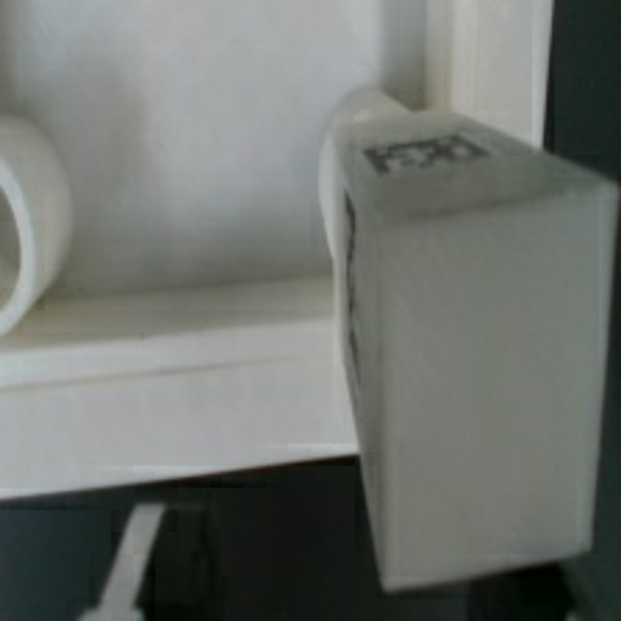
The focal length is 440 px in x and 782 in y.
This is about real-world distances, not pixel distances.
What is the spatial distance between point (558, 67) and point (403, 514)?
12.7cm

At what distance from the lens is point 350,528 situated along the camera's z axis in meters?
0.181

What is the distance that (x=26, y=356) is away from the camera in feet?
0.422

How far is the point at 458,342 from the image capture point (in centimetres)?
6.2

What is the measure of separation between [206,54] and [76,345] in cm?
6.3

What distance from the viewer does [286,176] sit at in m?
0.148

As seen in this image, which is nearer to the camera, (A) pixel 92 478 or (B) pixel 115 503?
(A) pixel 92 478

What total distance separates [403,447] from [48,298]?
0.135 meters

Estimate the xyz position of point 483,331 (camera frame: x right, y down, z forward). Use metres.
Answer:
(0.024, 0.002, 0.062)

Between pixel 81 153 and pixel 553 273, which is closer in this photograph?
pixel 553 273

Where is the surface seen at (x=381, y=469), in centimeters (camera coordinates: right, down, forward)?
(1.0, 1.4, 6.5)

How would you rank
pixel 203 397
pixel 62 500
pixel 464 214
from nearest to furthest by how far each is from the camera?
pixel 464 214, pixel 203 397, pixel 62 500

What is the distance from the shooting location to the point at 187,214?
0.486 ft

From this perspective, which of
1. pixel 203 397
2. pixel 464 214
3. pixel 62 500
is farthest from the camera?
pixel 62 500

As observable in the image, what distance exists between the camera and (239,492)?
17.4cm

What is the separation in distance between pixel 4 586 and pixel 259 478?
4.15 inches

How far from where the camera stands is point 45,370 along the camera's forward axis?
0.130 m

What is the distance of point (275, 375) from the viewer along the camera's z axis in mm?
135

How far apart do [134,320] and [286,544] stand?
8.2 cm

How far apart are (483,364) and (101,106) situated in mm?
127

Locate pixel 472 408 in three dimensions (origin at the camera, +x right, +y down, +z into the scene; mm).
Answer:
(23, 8, 64)

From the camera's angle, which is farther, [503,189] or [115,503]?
[115,503]

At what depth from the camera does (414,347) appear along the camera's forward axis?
0.062 metres
